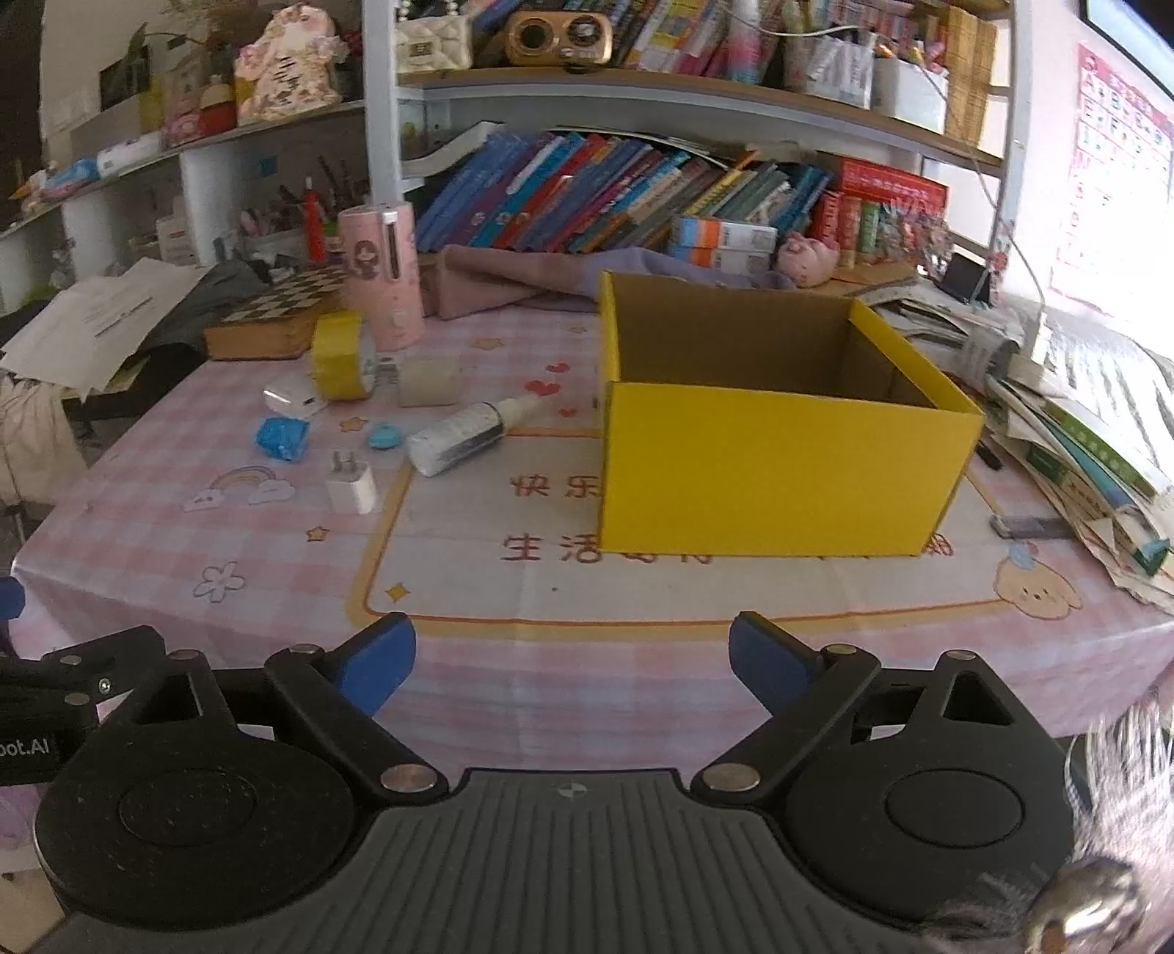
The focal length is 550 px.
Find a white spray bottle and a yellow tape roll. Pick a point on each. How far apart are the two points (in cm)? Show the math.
White spray bottle: at (470, 434), depth ≈ 40.2 cm
Yellow tape roll: at (340, 357), depth ≈ 44.1 cm
Offset across the image ≈ 14.7 cm
Depth offset = 44.1 − 40.2 = 3.9 cm
Total distance = √(offset across the image² + depth offset²) = √(14.7² + 3.9²) = 15.2 cm
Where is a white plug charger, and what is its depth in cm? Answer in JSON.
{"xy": [353, 486], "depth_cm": 35.2}
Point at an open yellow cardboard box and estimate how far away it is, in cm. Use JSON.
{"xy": [778, 470], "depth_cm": 29.6}
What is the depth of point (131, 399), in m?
0.53
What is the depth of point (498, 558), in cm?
33.7
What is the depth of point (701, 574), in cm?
32.8
